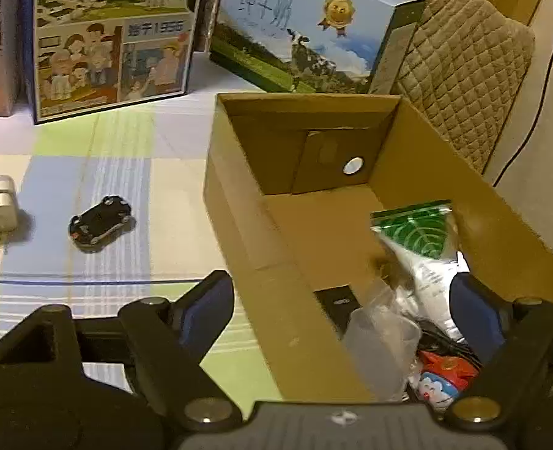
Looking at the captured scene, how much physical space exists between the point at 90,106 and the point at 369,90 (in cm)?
36.6

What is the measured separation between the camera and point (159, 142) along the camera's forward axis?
0.531 meters

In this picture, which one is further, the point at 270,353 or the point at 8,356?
the point at 270,353

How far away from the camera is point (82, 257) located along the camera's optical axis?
0.395 meters

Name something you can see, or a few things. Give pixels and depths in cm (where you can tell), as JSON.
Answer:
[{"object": "green-topped silver pouch", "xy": [426, 245], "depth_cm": 38.2}, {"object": "clear plastic cup", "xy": [383, 334]}, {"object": "open cardboard box", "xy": [514, 209]}]

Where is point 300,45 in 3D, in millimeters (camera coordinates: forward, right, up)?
(592, 28, 245)

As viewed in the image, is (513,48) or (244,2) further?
(513,48)

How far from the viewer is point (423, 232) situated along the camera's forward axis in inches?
15.35

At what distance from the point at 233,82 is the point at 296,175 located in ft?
0.831

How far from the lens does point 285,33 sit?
59.6 cm

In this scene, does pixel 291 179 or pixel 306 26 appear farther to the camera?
pixel 306 26

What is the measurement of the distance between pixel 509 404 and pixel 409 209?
35.9 cm

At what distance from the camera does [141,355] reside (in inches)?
3.20

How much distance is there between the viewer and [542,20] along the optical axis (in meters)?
0.784

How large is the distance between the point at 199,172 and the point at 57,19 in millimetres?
240

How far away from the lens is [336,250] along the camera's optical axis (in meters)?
0.470

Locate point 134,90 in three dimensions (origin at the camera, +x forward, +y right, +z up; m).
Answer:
(0.558, -0.188, 0.168)

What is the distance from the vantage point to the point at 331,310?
0.351m
